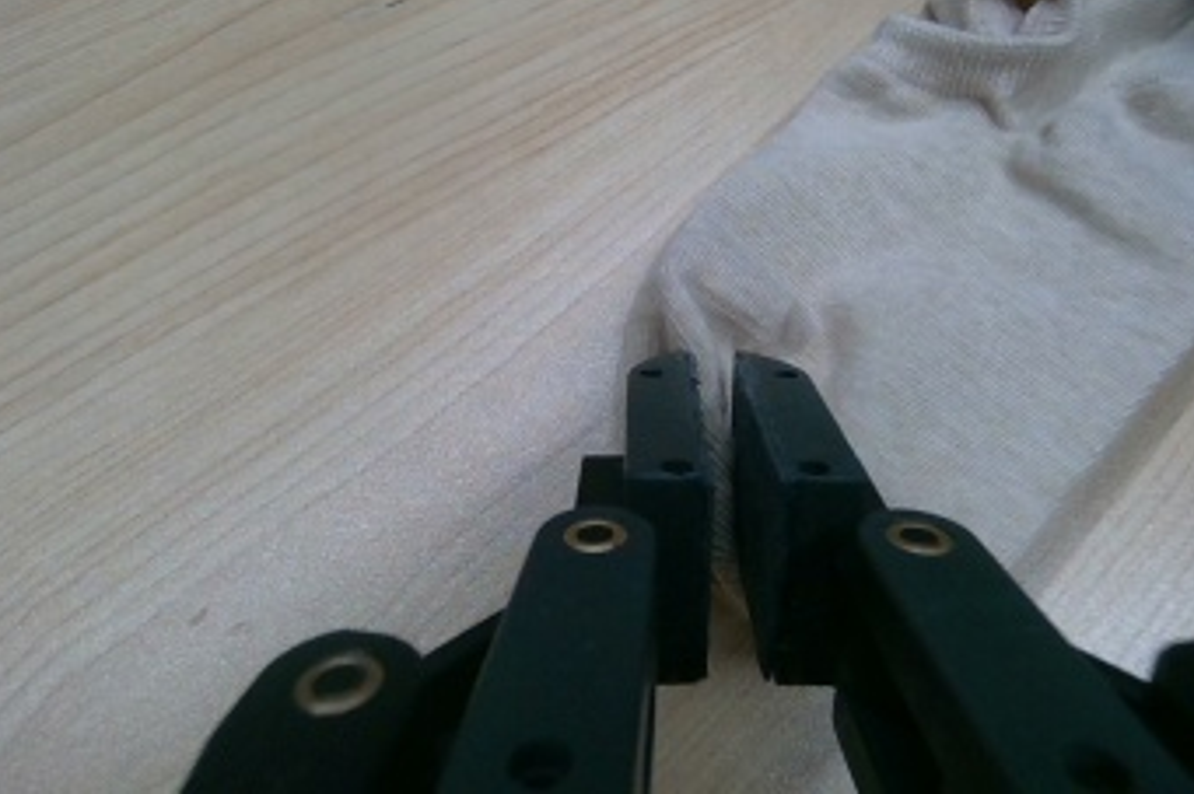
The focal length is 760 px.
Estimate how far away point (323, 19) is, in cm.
18.3
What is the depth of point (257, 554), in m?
0.123
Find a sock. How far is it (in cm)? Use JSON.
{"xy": [975, 243], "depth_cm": 15.1}
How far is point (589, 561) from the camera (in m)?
0.068
